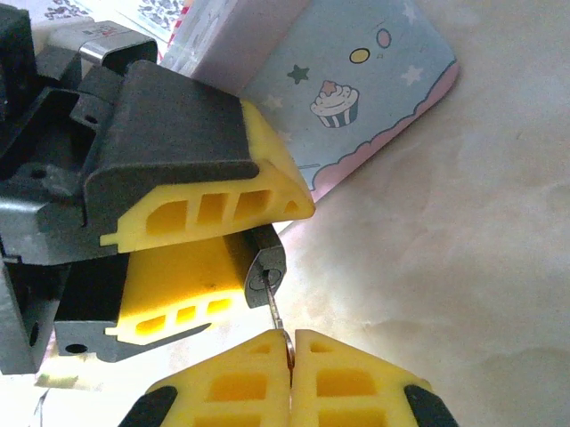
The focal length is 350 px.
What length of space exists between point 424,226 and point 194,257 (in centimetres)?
7.7

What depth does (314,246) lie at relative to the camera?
156 millimetres

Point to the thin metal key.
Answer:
[274, 309]

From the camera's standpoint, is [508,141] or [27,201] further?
[508,141]

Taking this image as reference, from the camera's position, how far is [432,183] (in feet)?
0.39

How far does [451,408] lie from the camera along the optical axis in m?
0.09

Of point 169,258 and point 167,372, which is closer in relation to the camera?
point 169,258

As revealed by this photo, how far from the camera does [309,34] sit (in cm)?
10.2

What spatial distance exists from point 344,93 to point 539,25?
0.06 meters

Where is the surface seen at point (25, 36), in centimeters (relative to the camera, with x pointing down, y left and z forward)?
(-4.0, 5.7, 7.7)

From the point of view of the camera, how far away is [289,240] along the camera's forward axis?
0.17m

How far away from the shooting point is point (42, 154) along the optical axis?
7.7 centimetres

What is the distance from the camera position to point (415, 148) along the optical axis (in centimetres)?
12.9

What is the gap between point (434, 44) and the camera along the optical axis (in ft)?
0.37

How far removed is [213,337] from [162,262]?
10.2 cm

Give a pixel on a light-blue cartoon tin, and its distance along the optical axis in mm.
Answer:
[355, 98], 119 mm

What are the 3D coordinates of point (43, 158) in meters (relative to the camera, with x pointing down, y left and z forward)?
(-0.013, 0.054, 0.077)

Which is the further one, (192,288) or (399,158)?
(399,158)

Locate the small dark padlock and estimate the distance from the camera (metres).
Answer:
(268, 265), 0.106 metres
